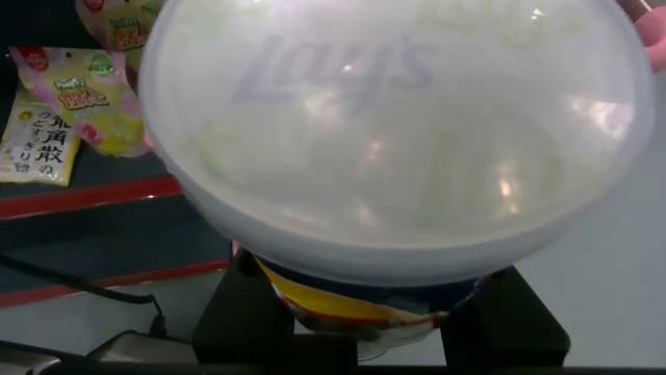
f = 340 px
Measured from the camera, the spot at (x=18, y=41) is 657 mm away.
In camera coordinates, the spot at (x=83, y=293) has a depth of 993 mm.
The spot at (x=124, y=44) has a depth from the camera of 629 mm.
Along the camera's viewing axis, the spot at (x=72, y=341) is 952 mm out.
When the spot at (x=132, y=278) and the spot at (x=81, y=155) are compared by distance to the camera, the closer is the spot at (x=81, y=155).
The camera depth at the spot at (x=102, y=324) is 972 mm.
